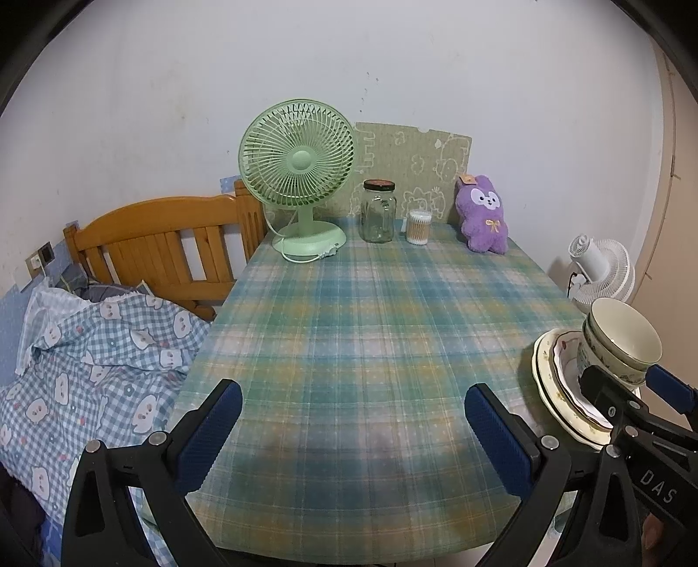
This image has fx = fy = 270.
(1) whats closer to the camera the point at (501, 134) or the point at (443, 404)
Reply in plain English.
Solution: The point at (443, 404), by the look of it.
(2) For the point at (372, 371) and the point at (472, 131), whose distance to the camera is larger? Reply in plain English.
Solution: I think the point at (472, 131).
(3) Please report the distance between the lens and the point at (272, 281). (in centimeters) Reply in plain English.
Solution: 48.0 centimetres.
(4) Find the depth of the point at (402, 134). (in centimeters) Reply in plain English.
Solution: Its depth is about 57.9 centimetres.
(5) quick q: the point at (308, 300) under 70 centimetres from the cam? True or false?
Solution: True.
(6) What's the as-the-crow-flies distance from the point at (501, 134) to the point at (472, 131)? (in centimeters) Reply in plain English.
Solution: Estimated: 9.6 centimetres.
